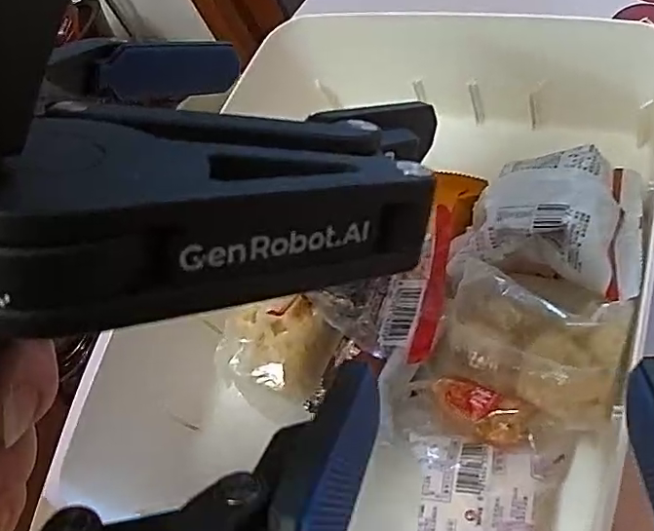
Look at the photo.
Give me the range from the camera to the point at (410, 335). Round it.
~11 inches.
In terms of depth, which comes first from the camera: the point at (634, 473) or the point at (138, 395)?
The point at (634, 473).
Work out which of the point at (350, 148) and the point at (310, 472) is closer to the camera.
The point at (310, 472).
Estimate the extra distance from the camera to the point at (265, 50) compared with the point at (413, 146). Round it.
~8 inches.
How far from the point at (265, 50) is the point at (138, 395)? Round it.
~8 inches.
